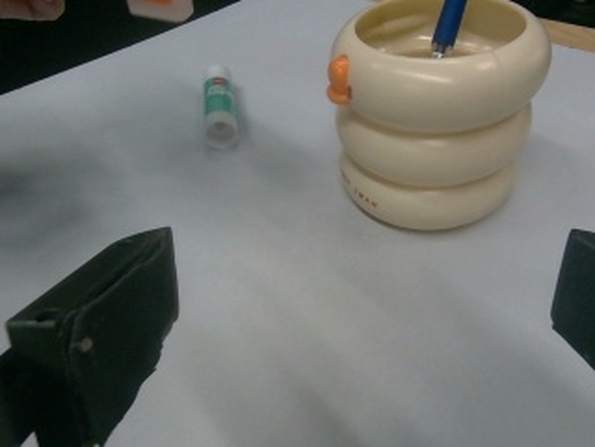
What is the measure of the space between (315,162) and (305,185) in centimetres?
2.4

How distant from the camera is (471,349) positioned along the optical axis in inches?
6.91

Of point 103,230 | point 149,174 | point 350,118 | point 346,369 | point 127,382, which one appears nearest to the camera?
point 127,382

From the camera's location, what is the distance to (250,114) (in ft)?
1.120

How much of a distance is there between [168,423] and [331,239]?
0.399ft

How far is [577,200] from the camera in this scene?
0.733ft

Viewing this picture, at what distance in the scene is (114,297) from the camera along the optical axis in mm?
61

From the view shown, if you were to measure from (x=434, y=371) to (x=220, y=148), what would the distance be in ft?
0.719

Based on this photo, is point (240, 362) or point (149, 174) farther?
point (149, 174)

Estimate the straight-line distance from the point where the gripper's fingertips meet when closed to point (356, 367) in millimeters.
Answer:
90

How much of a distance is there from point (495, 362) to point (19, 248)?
287 millimetres

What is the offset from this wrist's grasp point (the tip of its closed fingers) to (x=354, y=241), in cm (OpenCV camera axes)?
(1.7, 0.4, 11.8)

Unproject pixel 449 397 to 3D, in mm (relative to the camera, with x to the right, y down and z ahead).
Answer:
(63, 72, 164)

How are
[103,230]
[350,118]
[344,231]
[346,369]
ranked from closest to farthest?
1. [346,369]
2. [350,118]
3. [344,231]
4. [103,230]

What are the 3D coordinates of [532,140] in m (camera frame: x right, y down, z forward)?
(0.160, -0.056, 0.265)

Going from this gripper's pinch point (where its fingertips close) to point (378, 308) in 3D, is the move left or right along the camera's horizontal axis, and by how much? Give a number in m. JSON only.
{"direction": "right", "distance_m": 0.024}

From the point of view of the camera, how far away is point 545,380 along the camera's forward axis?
16.1 centimetres

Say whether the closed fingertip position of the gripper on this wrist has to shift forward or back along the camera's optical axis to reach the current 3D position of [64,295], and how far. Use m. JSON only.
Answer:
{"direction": "back", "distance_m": 0.054}

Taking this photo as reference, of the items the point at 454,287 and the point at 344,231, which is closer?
the point at 454,287

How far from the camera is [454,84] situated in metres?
0.158

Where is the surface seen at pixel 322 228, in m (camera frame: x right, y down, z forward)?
(0.015, 0.003, 0.241)

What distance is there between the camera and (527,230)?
0.215 metres

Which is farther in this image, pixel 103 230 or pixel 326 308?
pixel 103 230

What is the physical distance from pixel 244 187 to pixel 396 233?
109mm

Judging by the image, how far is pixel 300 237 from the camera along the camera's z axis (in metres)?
0.238

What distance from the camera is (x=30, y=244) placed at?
0.892 ft

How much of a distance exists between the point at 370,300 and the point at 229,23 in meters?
0.423
